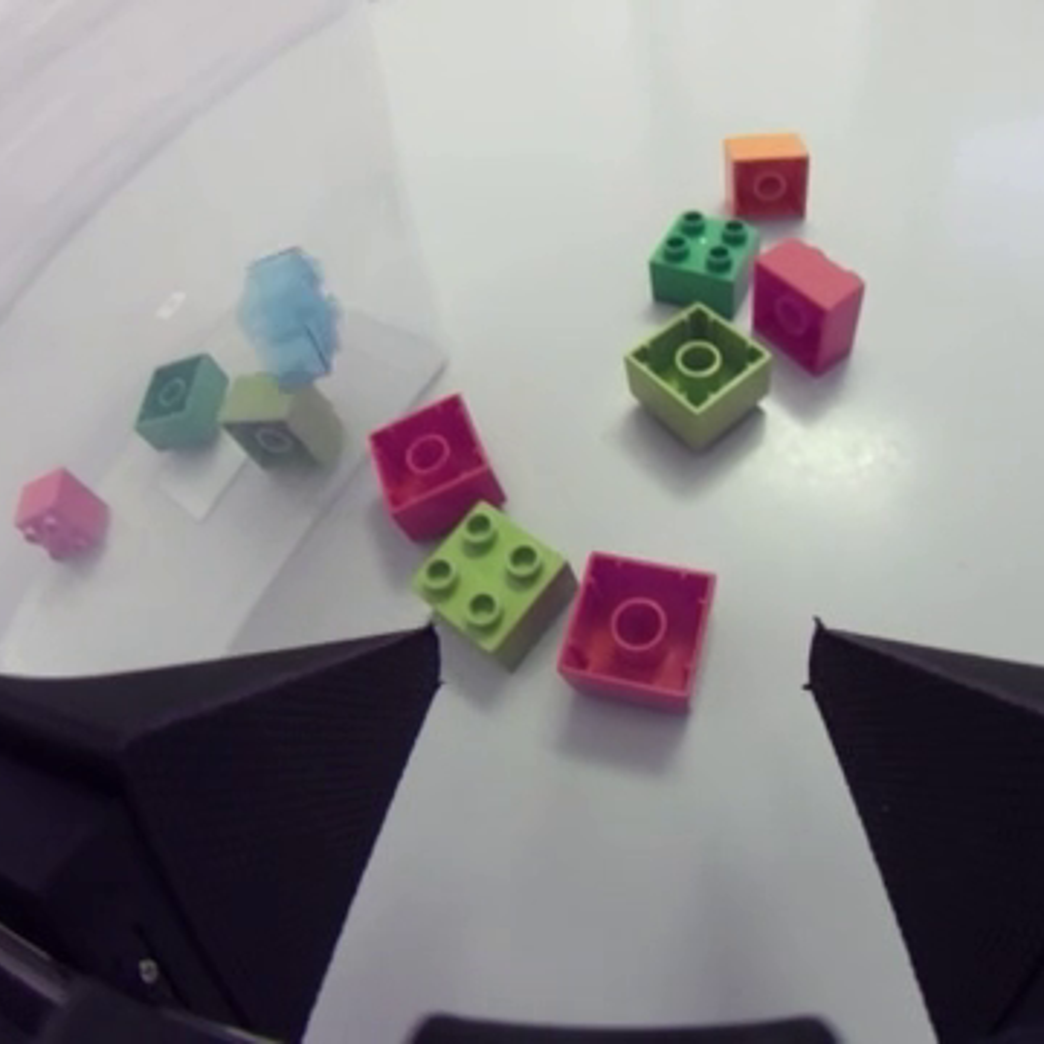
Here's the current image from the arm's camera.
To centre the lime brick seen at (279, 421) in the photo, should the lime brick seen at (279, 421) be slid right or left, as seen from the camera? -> Right
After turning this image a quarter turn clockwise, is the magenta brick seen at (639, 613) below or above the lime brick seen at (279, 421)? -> Below
